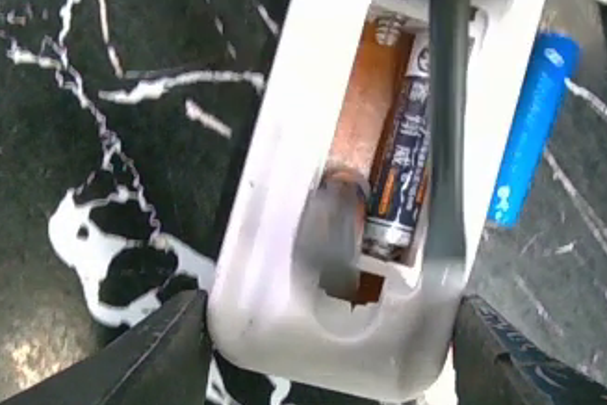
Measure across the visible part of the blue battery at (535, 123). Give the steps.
Physical size: about 4.2 cm
Edges: (507, 225), (561, 35)
Size in pixels = sqrt((561 - 507)^2 + (225 - 35)^2) = 198 px
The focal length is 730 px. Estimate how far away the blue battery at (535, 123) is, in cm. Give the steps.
Distance = focal length * physical size / size in pixels = 730 * 4.2 / 198 = 15.5 cm
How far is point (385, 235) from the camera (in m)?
0.136
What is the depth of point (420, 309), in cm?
13.7
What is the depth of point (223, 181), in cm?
15.2
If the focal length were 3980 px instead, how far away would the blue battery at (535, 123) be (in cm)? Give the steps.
Distance = focal length * physical size / size in pixels = 3980 * 4.2 / 198 = 84.4 cm
